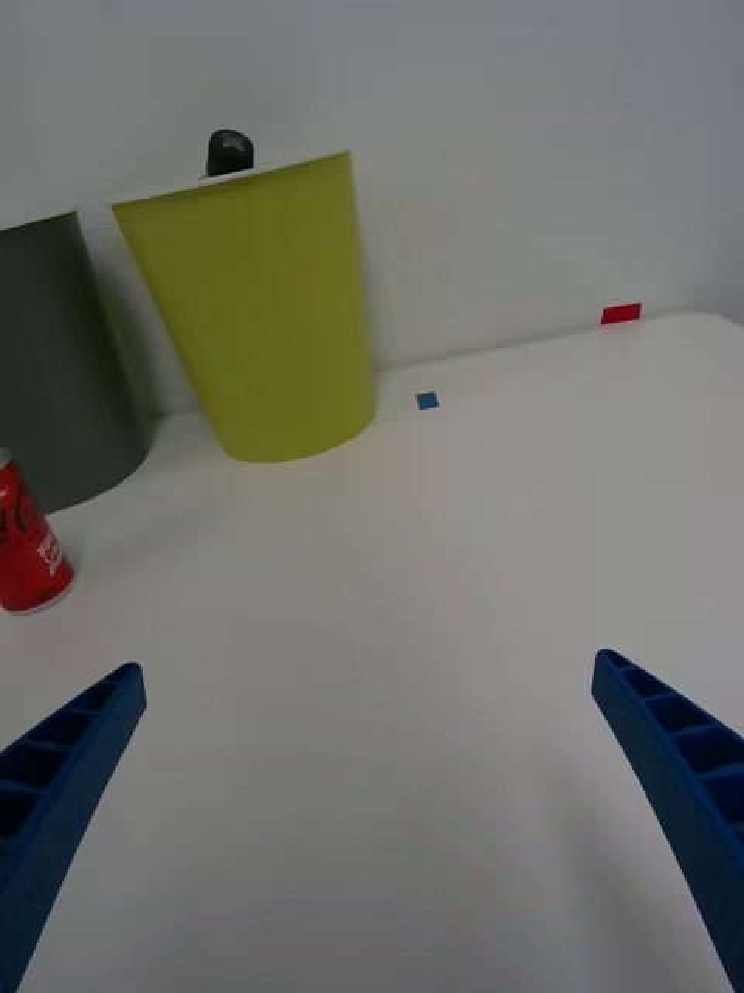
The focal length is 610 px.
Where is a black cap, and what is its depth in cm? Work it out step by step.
Pixel: (231, 151)
Endpoints: (208, 153), (253, 153)
Size in pixels = 253 - 208 = 45 px
Actual size: about 3.0 cm
Distance from the camera = focal length * actual size / size in pixels = 610 * 3.0 / 45 = 40.7 cm
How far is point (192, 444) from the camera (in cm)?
61.6
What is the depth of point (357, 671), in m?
0.32
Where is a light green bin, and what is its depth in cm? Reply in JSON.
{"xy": [262, 304], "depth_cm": 46.1}
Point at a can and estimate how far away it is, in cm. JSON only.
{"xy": [27, 543], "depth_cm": 39.9}
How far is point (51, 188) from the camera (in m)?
0.56
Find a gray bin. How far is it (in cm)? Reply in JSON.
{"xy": [62, 371], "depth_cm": 50.0}
